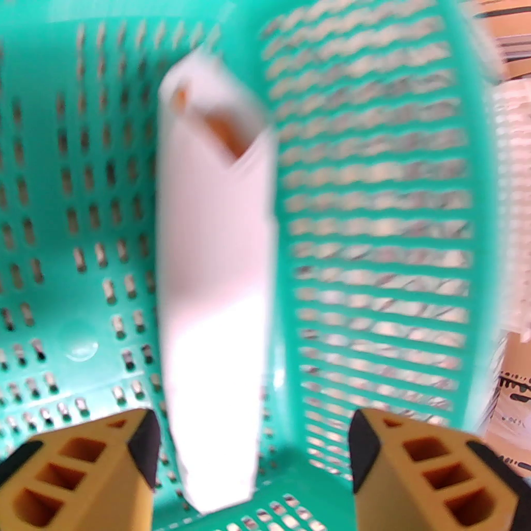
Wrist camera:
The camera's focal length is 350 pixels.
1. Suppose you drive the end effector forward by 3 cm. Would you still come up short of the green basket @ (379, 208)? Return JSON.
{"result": true}
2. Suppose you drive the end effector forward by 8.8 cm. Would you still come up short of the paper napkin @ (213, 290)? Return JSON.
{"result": false}
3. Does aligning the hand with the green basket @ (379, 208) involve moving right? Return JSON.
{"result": true}
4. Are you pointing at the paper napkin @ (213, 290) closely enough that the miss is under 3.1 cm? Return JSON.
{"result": true}
